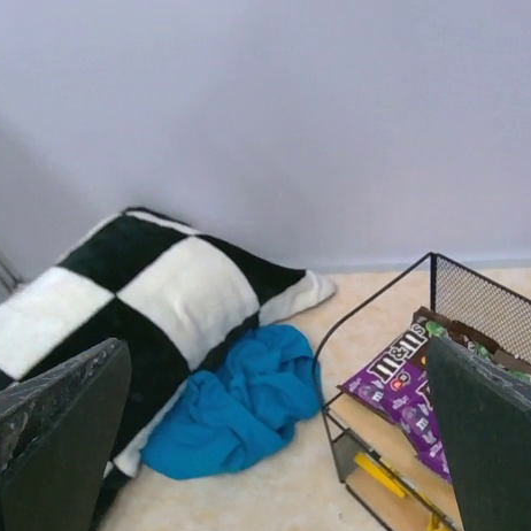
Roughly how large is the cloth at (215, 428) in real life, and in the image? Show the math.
Physical size ~ 25.4 cm
Edges: (159, 471), (313, 353)
Apparent size = sqrt((313 - 159)**2 + (471 - 353)**2) = 194 px
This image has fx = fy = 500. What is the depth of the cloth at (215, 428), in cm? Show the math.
Depth = focal length * physical size / apparent size = 500 * 25.4 / 194 = 65.5 cm
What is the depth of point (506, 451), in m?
0.096
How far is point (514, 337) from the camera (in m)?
0.434
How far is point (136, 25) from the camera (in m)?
0.662
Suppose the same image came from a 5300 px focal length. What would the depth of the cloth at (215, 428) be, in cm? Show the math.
Depth = focal length * physical size / apparent size = 5300 * 25.4 / 194 = 693.9 cm
